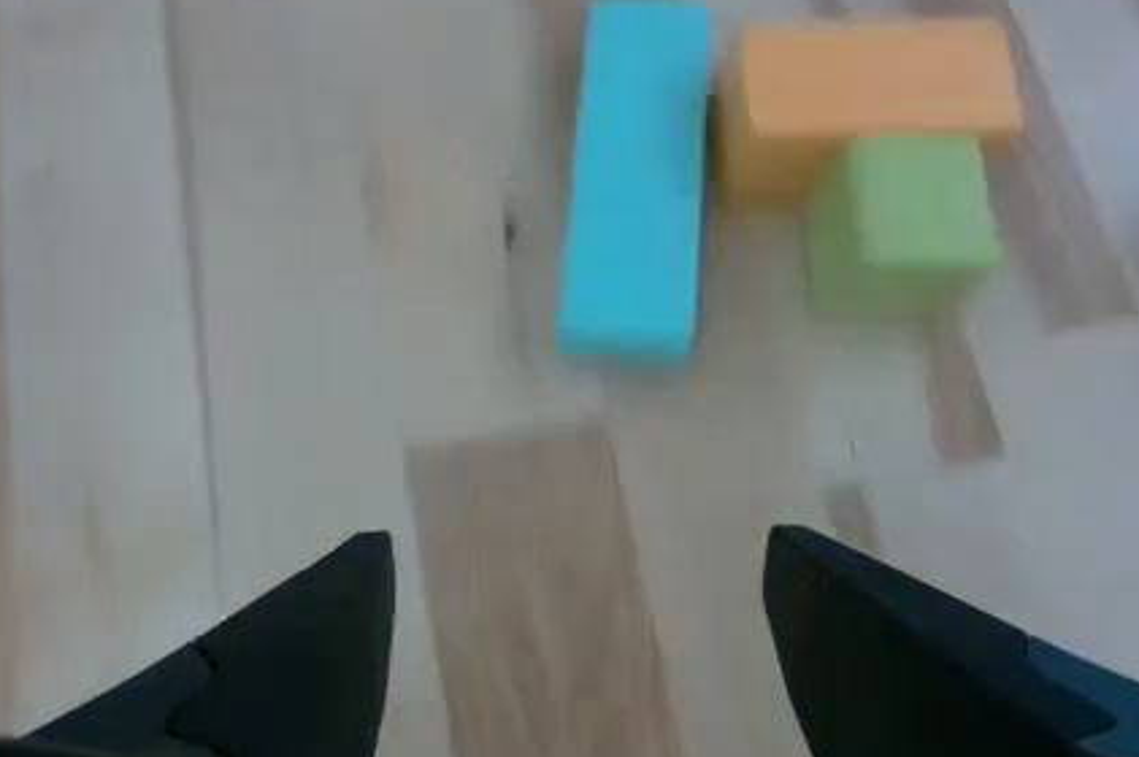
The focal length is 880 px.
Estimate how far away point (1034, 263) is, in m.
0.210
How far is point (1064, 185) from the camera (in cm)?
21.6
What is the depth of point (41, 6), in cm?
22.8
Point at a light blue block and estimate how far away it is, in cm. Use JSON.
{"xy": [631, 255], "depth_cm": 19.3}
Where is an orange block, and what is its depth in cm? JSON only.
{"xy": [823, 82], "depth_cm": 18.9}
